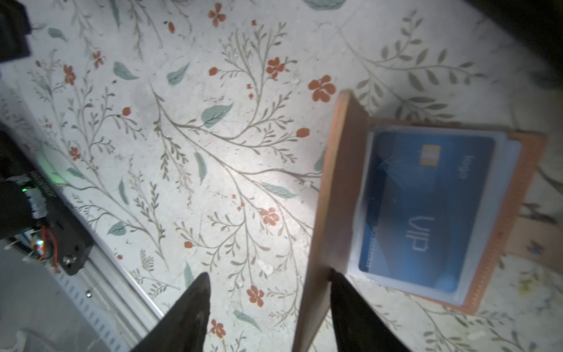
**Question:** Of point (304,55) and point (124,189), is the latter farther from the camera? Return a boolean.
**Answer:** True

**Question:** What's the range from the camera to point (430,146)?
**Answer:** 4.5 inches.

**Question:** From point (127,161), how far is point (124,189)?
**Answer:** 1.2 inches.

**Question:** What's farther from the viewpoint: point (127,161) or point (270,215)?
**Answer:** Point (127,161).

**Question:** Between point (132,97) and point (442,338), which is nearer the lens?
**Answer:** Point (442,338).

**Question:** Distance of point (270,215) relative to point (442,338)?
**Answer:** 5.5 inches.

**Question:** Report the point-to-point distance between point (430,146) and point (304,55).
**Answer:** 3.6 inches.

